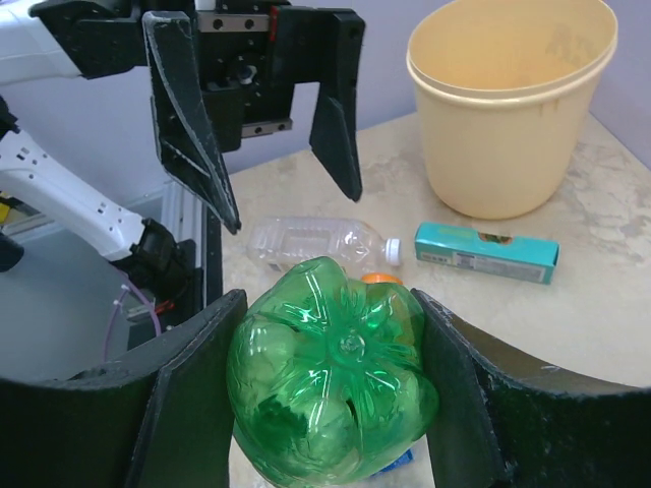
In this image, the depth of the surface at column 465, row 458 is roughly 0.084m.
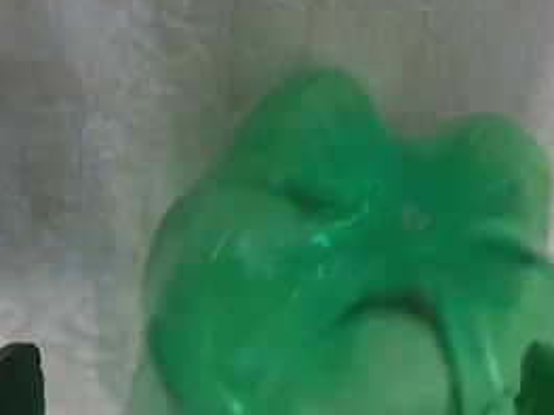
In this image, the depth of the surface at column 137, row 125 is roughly 0.137m.
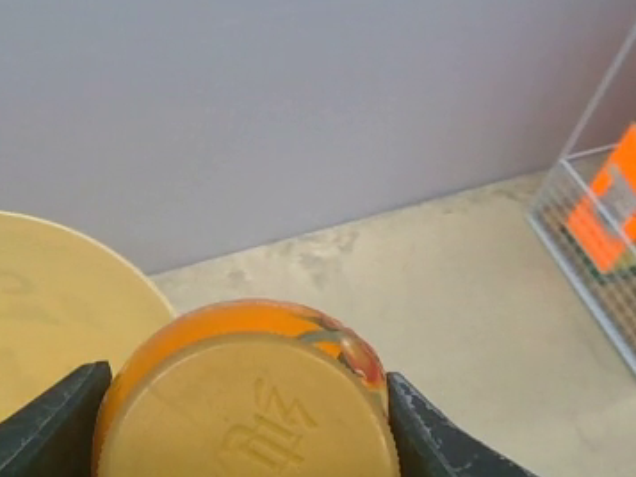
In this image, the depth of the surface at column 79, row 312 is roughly 0.363m.
